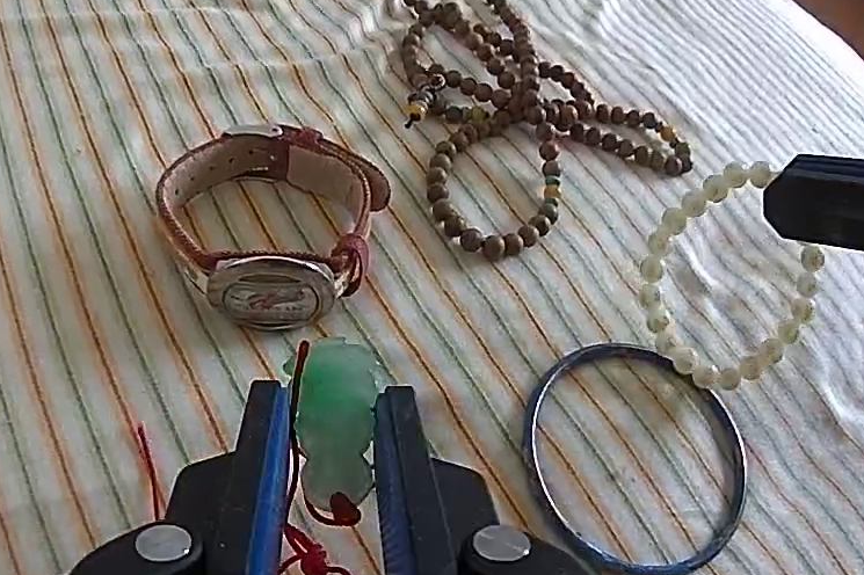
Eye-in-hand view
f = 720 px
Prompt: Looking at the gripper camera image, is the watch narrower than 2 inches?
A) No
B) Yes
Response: A)

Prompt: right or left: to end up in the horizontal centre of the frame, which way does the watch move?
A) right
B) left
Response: A)

